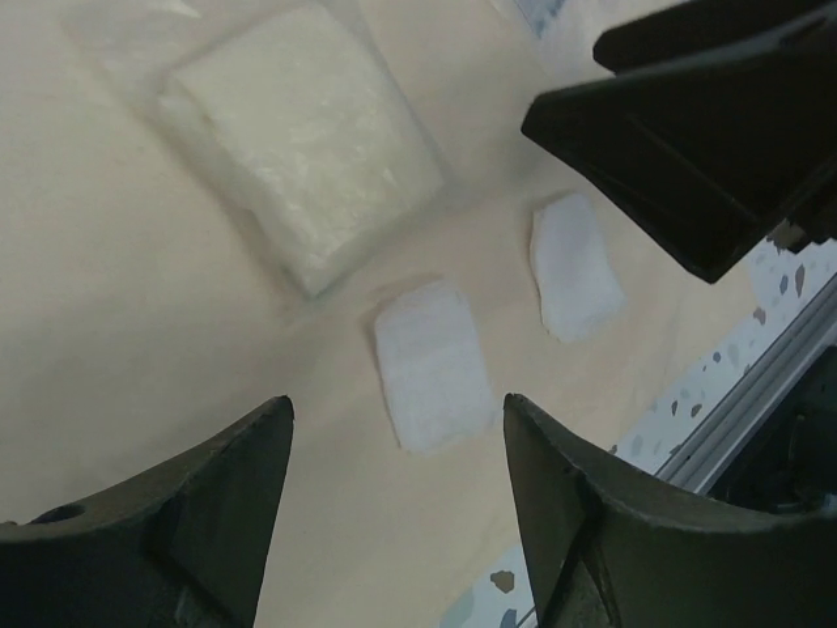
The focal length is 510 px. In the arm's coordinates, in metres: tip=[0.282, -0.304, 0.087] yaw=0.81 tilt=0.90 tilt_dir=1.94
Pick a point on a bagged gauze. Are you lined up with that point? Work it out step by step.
Bagged gauze: at (289, 117)
Going straight down, the gripper lands at: (323, 369)
Error right in the image ~ -0.019 m
Error up in the image ~ 0.092 m
Image right, in the arm's axes = (cos(yaw), sin(yaw)) = (cos(0.81), sin(0.81)) = (0.689, 0.724)
Image up, in the arm's axes = (-sin(yaw), cos(yaw)) = (-0.724, 0.689)
Move = error right * image right + error up * image up = -0.019 * (0.689, 0.724) + 0.092 * (-0.724, 0.689) = (-0.080, 0.050) m
Goal = tip + move = (0.282, -0.304) + (-0.080, 0.050) = (0.202, -0.254) m
Distance to move = sqrt((-0.080)**2 + 0.050**2) = 0.094 m
Lined up (within 0.02 m)? 0.094 >= 0.02, so no
